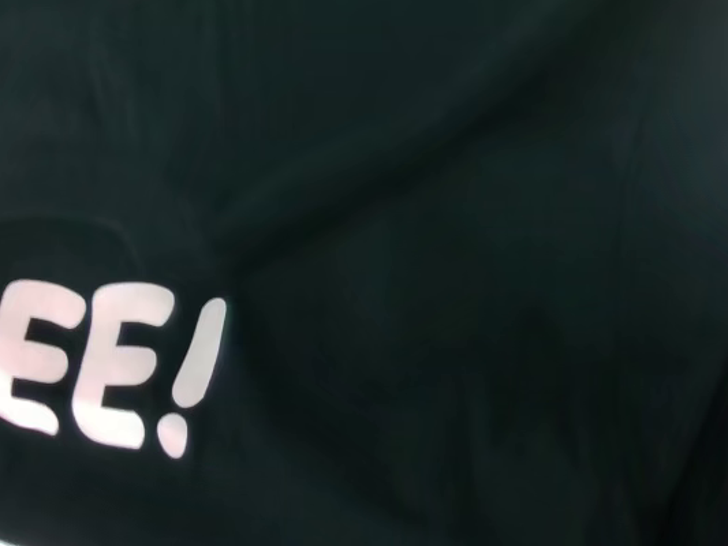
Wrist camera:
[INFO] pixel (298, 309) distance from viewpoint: 29.9cm
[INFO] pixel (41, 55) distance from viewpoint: 35.0cm
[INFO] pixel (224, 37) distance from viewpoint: 32.1cm
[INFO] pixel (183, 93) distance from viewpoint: 32.6cm
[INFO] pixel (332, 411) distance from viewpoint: 28.6cm
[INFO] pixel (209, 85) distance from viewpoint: 32.2cm
